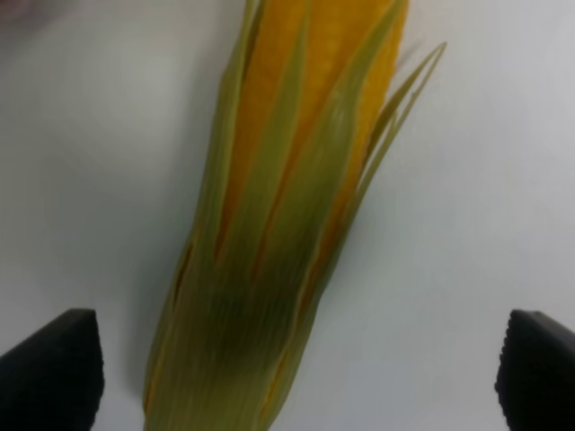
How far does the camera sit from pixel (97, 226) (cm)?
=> 19.9
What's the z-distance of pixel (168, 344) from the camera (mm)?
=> 172
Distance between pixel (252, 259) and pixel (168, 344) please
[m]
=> 0.046
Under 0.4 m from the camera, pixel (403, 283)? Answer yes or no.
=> Yes
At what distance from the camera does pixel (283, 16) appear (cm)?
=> 13.4
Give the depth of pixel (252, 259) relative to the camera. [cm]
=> 14.9
